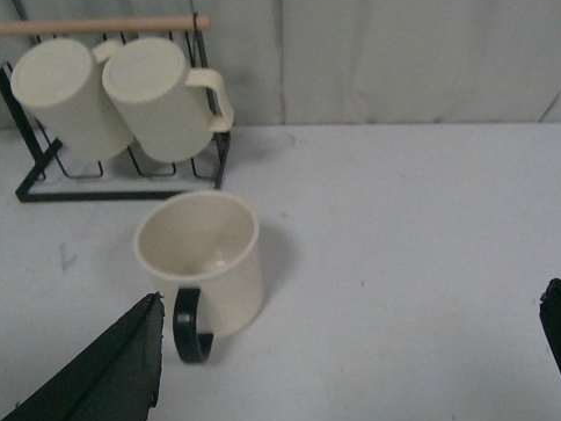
The extra depth of point x=82, y=151 over point x=104, y=349 is 38.0 cm.
Along the camera's viewing axis, point x=471, y=353 is 35.8 cm out.
Along the camera's viewing axis, point x=344, y=91 is 55.2 cm out.
Of point x=560, y=285 and point x=285, y=20, the one sitting further away is point x=285, y=20.
